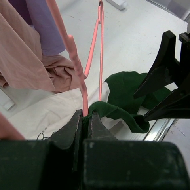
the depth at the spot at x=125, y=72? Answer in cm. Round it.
48 cm.

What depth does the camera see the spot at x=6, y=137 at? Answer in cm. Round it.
5 cm.

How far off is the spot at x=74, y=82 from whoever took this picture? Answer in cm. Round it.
48 cm.

